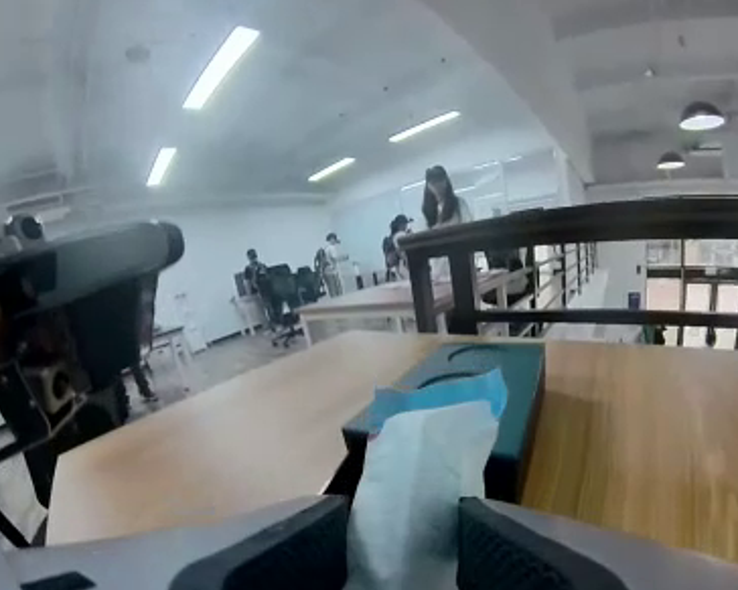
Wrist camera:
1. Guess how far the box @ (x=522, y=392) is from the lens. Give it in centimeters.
26.4 cm
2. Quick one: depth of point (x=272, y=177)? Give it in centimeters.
687.0 cm
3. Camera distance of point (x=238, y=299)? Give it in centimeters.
593.4 cm
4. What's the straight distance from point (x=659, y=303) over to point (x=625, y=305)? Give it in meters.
0.907 m
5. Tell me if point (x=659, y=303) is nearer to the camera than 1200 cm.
Yes
